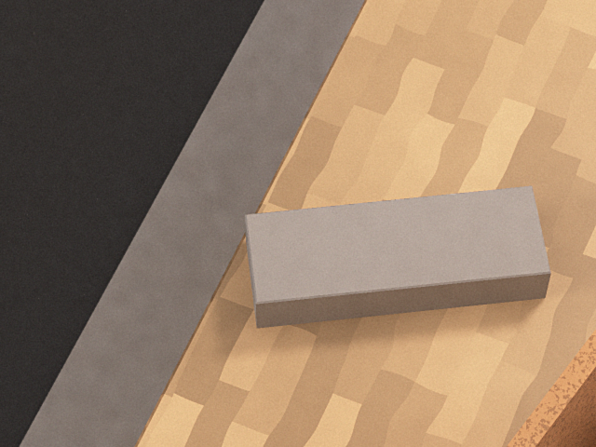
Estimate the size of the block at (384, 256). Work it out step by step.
Real size ≈ 16.8 cm
Endpoints: (250, 271), (543, 240)
Size in the image = √((543 − 250)² + (271 − 240)²) = 295 px
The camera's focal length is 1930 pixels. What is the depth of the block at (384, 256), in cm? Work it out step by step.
Distance from the camera = focal length × real size / size in the image = 1930 × 16.8 / 295 = 109.9 cm
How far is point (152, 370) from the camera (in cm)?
202.2
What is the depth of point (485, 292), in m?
1.09
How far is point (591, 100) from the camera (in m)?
1.18
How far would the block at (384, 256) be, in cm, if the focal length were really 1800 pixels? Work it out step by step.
Distance from the camera = focal length × real size / size in the image = 1800 × 16.8 / 295 = 102.5 cm
